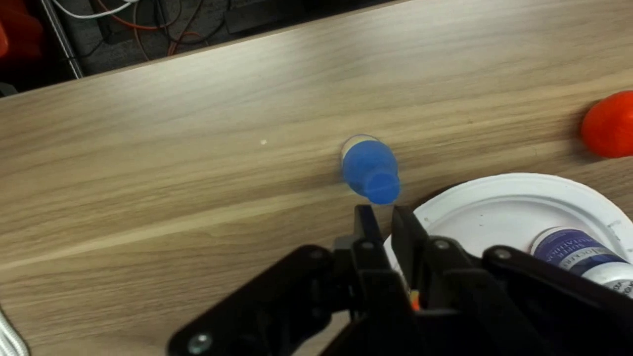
dist point x=328, y=61 to point x=150, y=40?
(1) 127.7 cm
(2) 218.6 cm
(1)
I need the actual distance from point x=453, y=60 to point x=259, y=163, not the on-screen one.
(1) 16.1 cm
(2) 27.9 cm
(1)
How far are point x=193, y=241 and point x=434, y=132 from each other?
(1) 20.7 cm
(2) 12.8 cm
(1)
Compared with point x=328, y=61, is point x=150, y=40 farther from the camera?
(1) Yes
(2) No
(1)
Estimate depth: point x=434, y=132.
(1) 57.0 cm
(2) 27.1 cm
(2)
